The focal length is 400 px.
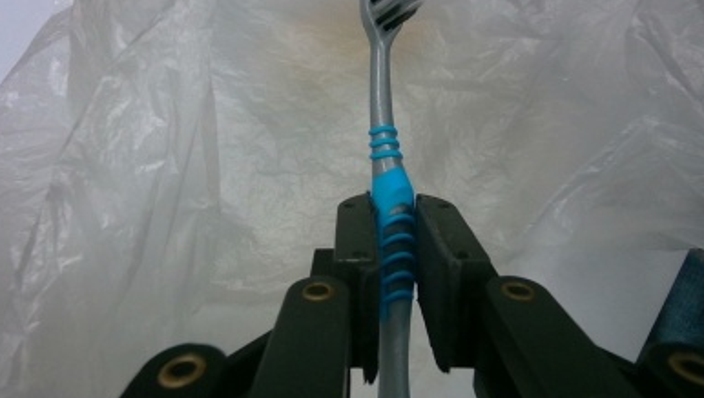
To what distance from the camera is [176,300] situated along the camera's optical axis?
206mm

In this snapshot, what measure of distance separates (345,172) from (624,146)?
178 millimetres

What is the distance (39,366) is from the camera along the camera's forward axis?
19.2 cm

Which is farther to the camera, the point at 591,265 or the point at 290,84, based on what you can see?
the point at 290,84

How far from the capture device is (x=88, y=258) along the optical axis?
212 mm

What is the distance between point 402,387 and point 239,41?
0.257 m

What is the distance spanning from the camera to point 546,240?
22.2 cm

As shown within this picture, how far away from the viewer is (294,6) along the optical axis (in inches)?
11.43

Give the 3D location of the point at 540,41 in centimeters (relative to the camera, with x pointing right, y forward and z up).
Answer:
(13.7, 28.2, 11.4)

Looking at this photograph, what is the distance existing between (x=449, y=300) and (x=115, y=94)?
10.05 inches

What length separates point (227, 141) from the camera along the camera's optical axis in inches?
9.56

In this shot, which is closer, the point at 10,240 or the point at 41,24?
the point at 10,240

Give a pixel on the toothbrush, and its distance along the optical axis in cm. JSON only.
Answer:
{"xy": [389, 219], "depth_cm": 8.7}

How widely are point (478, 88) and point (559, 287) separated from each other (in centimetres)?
13.5

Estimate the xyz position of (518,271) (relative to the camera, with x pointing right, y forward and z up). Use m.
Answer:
(0.092, 0.215, -0.040)

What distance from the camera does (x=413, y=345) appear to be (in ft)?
0.652

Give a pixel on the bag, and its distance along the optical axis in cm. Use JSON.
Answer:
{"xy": [157, 209], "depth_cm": 22.5}

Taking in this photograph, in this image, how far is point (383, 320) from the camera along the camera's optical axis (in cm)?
8.9

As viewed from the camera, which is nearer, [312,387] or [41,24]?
[312,387]
